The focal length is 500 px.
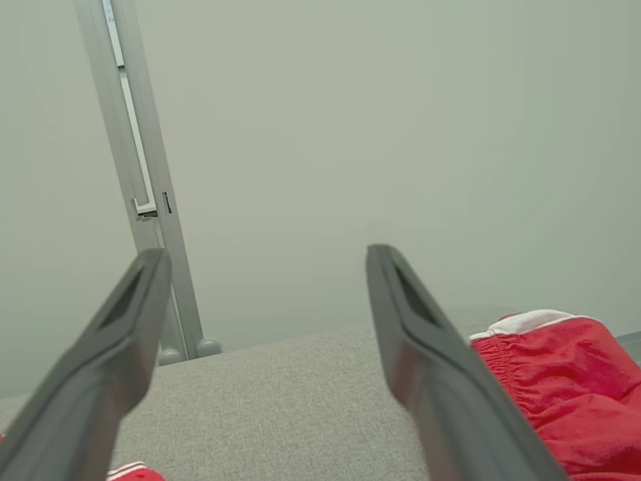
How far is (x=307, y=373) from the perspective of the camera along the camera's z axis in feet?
1.55

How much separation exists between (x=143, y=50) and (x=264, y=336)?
1.634 ft

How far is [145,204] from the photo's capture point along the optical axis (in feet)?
2.44

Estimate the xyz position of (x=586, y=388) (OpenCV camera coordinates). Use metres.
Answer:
(0.180, 0.101, 0.369)

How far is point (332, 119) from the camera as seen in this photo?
0.78 meters

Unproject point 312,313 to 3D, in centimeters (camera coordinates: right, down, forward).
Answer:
(-1.6, 12.5, 86.5)

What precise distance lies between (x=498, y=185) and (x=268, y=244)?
0.40m

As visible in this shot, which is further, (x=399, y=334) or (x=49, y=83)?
(x=49, y=83)

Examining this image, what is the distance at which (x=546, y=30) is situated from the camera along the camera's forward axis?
0.82 metres

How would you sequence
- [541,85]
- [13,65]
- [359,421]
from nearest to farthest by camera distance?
[359,421] → [13,65] → [541,85]

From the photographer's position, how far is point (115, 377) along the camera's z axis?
0.253 feet

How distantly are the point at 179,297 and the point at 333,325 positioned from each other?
267 millimetres

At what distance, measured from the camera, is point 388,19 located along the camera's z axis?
2.490ft

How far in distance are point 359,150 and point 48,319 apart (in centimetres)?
56.5

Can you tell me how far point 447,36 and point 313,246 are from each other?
38.8 centimetres

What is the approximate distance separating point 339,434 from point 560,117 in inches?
27.81

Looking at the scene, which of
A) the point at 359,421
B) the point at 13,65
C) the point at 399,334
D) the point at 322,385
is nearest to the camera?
the point at 399,334

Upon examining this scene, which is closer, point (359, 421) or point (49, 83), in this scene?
point (359, 421)

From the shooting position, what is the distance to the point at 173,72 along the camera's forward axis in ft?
2.32

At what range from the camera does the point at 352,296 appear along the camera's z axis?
2.855ft

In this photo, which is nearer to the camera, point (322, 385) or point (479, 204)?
point (322, 385)

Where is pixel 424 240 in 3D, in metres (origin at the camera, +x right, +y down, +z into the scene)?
(0.172, 0.000, 0.873)

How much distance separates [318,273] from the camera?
0.85 m
